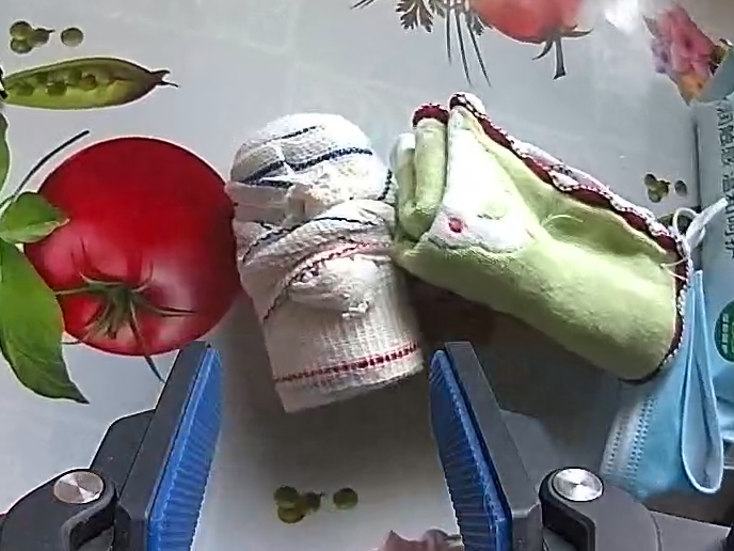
Does the white rolled cloth near (x=324, y=261) fit in 0.65 inches of space side to side?
nope

How long is the white rolled cloth near (x=324, y=261) from one end to the other?
3.1 inches

